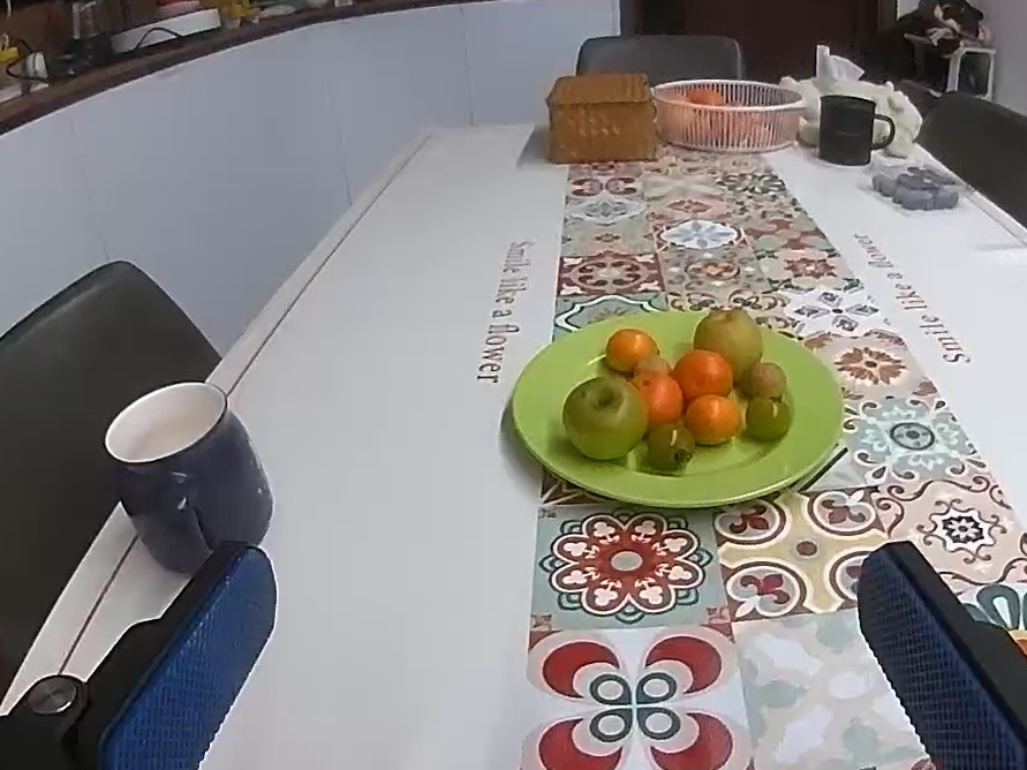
How broad is the green apple located at column 603, row 417? I need it in mm.
roughly 47 mm
Estimate the real-world distance between the green plate located at column 744, row 469 and the orange located at column 699, row 370. I need it in mm.
They're about 77 mm apart.
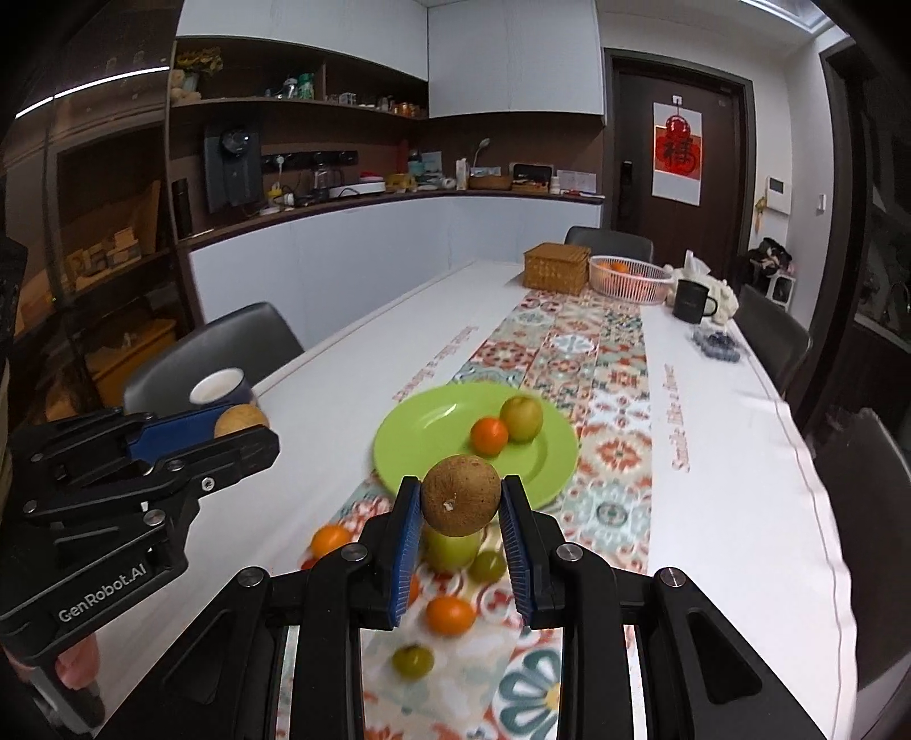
Estimate the real-world distance between the black mug located at column 690, row 299 and the green apple located at column 523, row 412. I need it in mm.
They're about 645 mm apart.
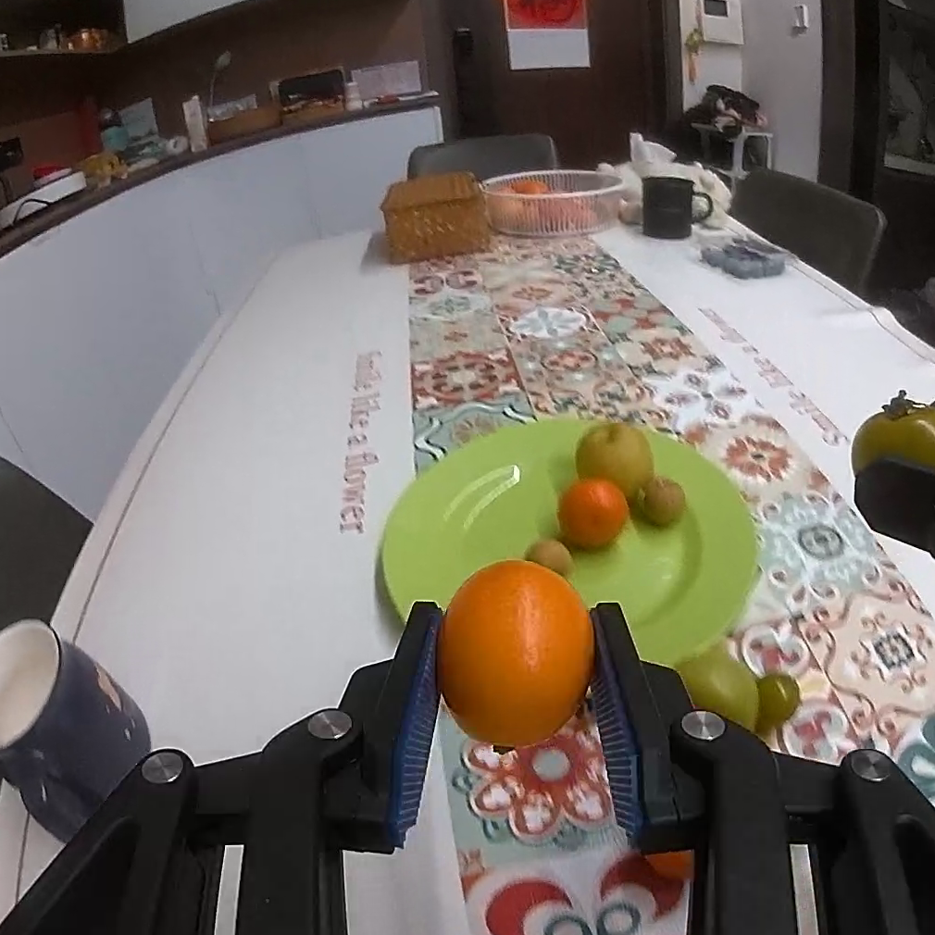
Estimate the real-world distance between the small orange located at column 513, row 632 and the green apple located at column 616, row 449. I need it in mm.
They're about 249 mm apart.
